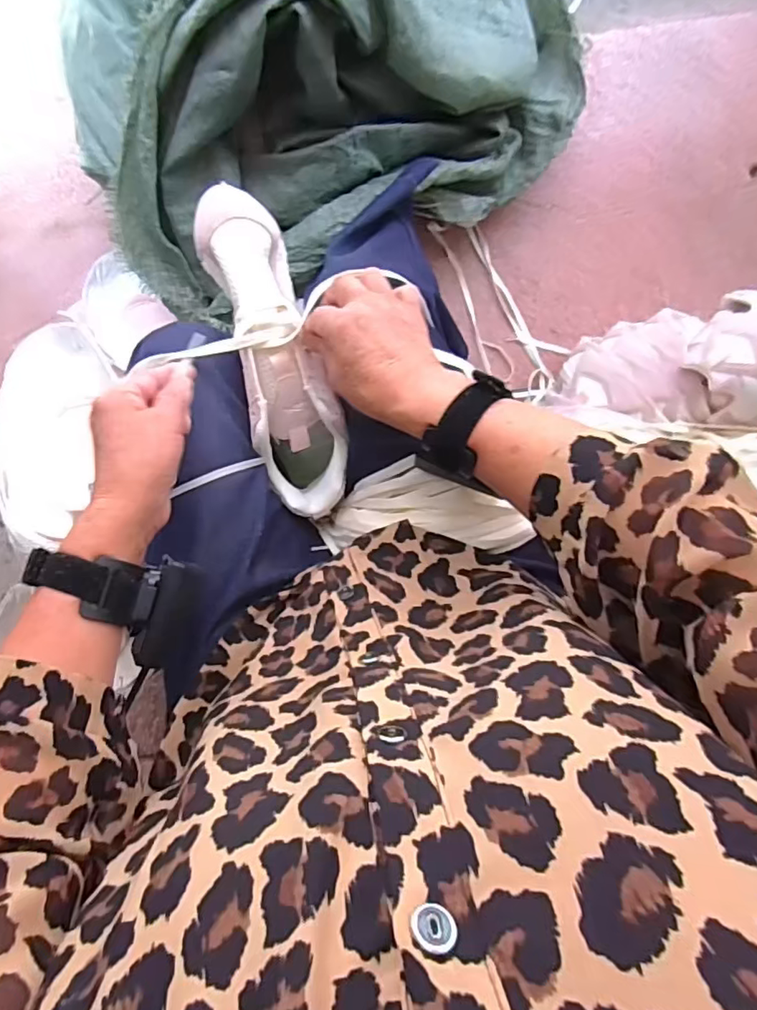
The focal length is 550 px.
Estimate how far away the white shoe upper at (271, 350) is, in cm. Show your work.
Endpoints: (223, 183), (322, 518)
Actual span ≈ 28.4 cm
Apparent span = √((322 − 223)² + (518 − 183)²) = 349 px
Depth = focal length × actual span / apparent span = 550 × 28.4 / 349 = 44.8 cm
